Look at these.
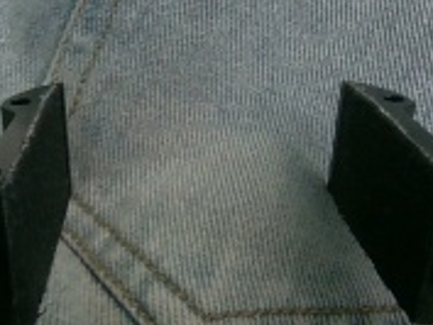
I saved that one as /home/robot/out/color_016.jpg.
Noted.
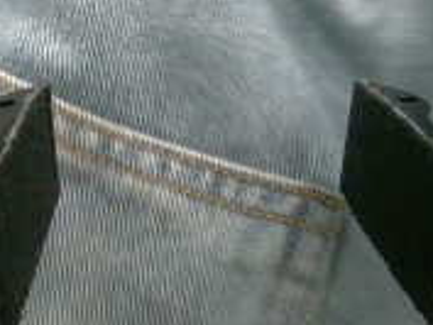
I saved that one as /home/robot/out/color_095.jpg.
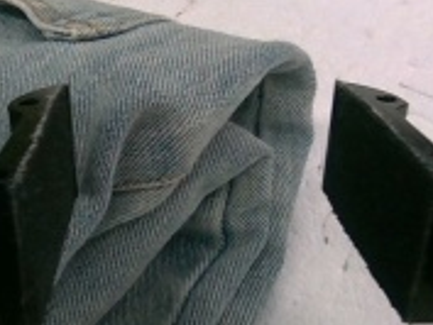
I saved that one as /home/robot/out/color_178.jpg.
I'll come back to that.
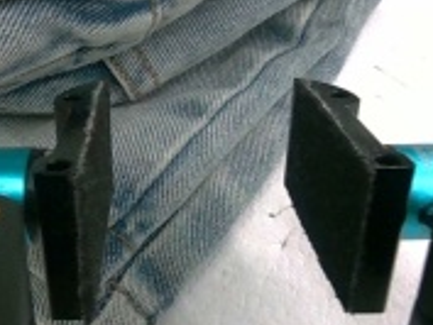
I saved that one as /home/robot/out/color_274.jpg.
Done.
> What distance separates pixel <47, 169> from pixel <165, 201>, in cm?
About 4.9 cm.
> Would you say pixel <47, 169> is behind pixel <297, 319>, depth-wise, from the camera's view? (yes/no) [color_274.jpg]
No.
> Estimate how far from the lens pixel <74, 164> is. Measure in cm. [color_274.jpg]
7.5 cm or so.
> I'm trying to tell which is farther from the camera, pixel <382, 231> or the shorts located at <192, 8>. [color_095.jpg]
the shorts located at <192, 8>
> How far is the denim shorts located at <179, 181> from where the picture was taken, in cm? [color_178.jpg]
The denim shorts located at <179, 181> sits about 11.8 cm away.
